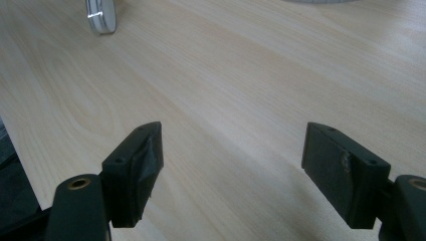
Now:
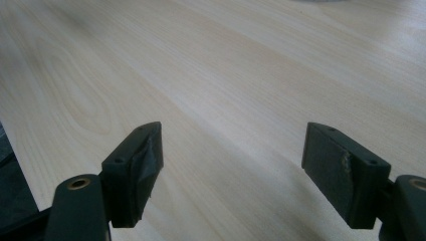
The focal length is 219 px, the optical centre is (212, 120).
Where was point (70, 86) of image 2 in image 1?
[72, 88]
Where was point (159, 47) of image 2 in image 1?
[160, 49]
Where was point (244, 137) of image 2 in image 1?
[244, 137]
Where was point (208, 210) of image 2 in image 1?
[209, 209]
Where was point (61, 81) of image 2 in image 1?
[63, 83]
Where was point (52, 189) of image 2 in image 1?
[54, 189]
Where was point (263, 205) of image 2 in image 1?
[264, 204]
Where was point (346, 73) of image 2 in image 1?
[344, 74]
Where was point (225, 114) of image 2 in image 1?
[225, 115]
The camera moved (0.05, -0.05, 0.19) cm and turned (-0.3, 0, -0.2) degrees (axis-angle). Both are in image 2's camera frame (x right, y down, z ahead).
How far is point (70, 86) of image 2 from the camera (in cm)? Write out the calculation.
In image 1: (72, 88)
Lens distortion: small
Without the rotation = (72, 88) rotated by (0.3, 0, 0.2) degrees = (72, 86)
Disparity in x = 72 − 70 = 2 px, too small to triangulate
Depth by eye ≈ 19.2 cm
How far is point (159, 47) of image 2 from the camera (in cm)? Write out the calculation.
In image 1: (160, 49)
Lens distortion: small
Without the rotation = (160, 49) rotated by (0.3, 0, 0.2) degrees = (160, 48)
Disparity in x = 160 − 159 = 1 px, too small to triangulate
Depth by eye ≈ 19.3 cm
